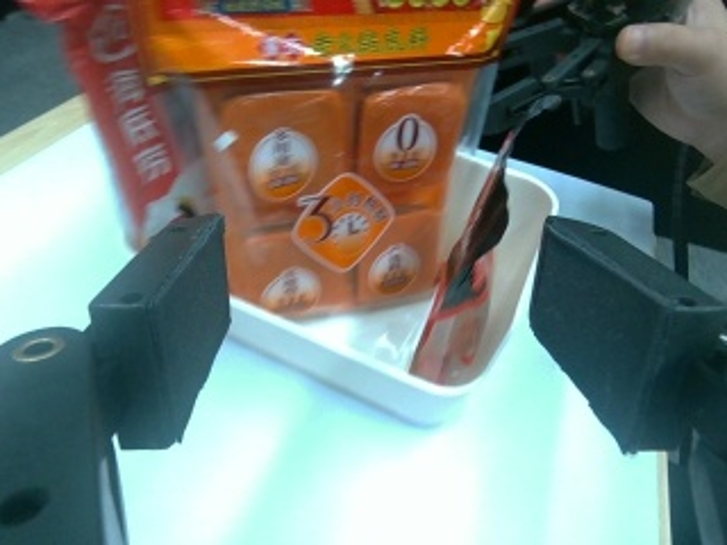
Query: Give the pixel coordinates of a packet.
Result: (464, 284)
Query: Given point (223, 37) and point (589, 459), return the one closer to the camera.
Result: Point (223, 37).
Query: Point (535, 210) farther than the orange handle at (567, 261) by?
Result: The camera can't see the orange handle from here.
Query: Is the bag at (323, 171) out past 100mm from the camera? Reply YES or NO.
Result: YES
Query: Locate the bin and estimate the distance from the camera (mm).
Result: (369, 387), 264mm
